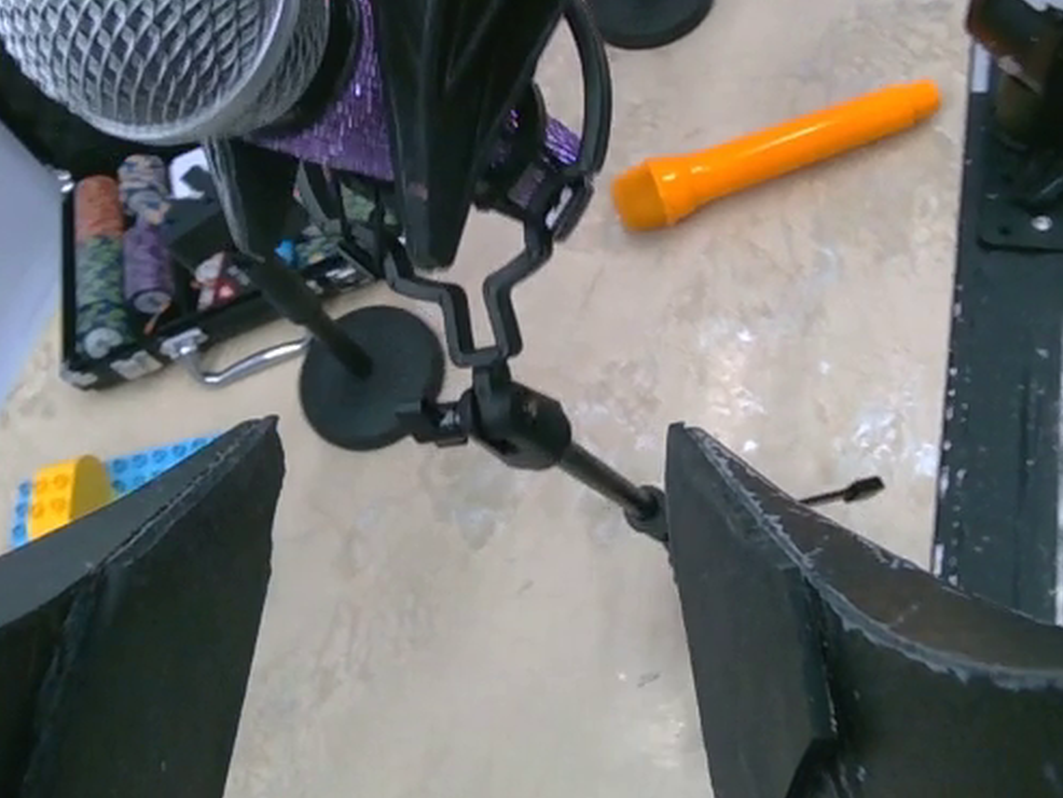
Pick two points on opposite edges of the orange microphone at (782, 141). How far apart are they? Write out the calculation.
True size ≈ 23.5 cm
Edges: (616, 209), (930, 82)
Size in the image = sqrt((930 - 616)^2 + (209 - 82)^2) = 339 px
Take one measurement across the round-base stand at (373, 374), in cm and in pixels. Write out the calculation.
True size ≈ 10.7 cm
Edges: (317, 431), (425, 323)
Size in the image = sqrt((425 - 317)^2 + (431 - 323)^2) = 153 px
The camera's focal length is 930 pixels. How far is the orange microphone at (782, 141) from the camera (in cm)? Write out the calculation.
Depth = focal length * true size / size in the image = 930 * 23.5 / 339 = 64.5 cm
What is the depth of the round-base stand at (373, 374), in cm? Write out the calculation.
Depth = focal length * true size / size in the image = 930 * 10.7 / 153 = 65.0 cm
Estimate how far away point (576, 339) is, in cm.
64.6
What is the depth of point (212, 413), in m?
0.698
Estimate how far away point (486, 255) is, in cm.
68.6
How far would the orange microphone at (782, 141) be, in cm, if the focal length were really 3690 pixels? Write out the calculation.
Depth = focal length * true size / size in the image = 3690 * 23.5 / 339 = 255.8 cm
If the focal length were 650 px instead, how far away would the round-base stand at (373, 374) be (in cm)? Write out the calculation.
Depth = focal length * true size / size in the image = 650 * 10.7 / 153 = 45.5 cm
